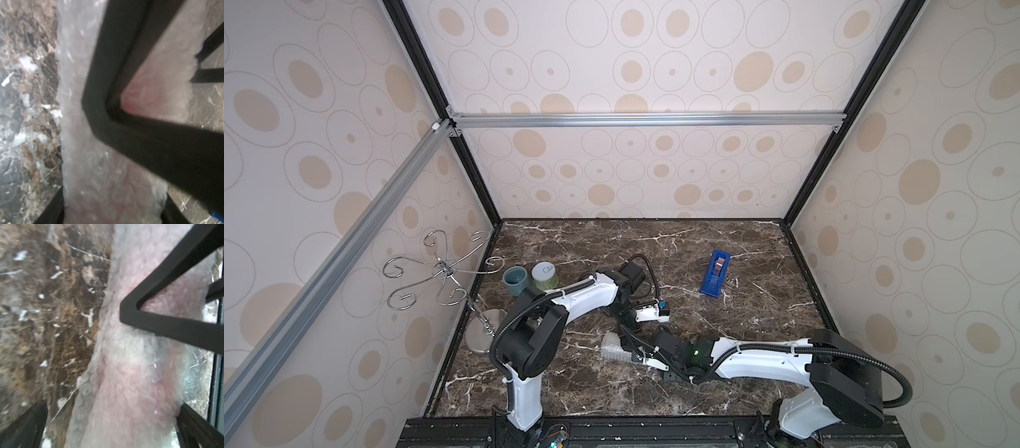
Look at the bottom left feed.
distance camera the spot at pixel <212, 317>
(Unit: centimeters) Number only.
18.0

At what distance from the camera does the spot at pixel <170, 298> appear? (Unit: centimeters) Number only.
7.7

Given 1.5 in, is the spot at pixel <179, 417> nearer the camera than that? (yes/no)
no

